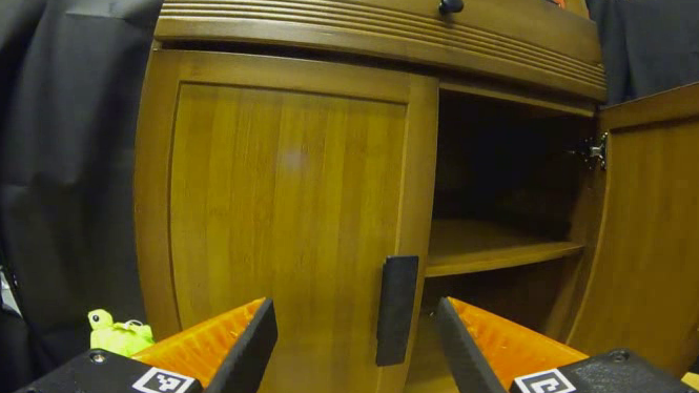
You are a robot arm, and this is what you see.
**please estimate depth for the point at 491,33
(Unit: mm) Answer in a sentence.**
Relative to the camera, the point at 491,33 sits at a depth of 292 millimeters.

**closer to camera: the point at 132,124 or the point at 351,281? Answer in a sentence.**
Comparing the point at 132,124 and the point at 351,281, the smaller distance from the camera belongs to the point at 351,281.

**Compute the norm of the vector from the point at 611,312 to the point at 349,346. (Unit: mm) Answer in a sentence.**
In the real scene, the point at 611,312 and the point at 349,346 are separated by 341 millimeters, point to point.

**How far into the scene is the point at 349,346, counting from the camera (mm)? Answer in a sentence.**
Relative to the camera, the point at 349,346 sits at a depth of 308 millimeters.

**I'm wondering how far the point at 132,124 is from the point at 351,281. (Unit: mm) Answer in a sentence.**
The distance from the point at 351,281 to the point at 132,124 is 532 millimeters.

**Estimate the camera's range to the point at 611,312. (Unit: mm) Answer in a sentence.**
Along the camera's viewing axis, the point at 611,312 is 321 millimeters out.

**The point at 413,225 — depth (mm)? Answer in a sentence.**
The point at 413,225 lies at roughly 304 millimeters from the camera.

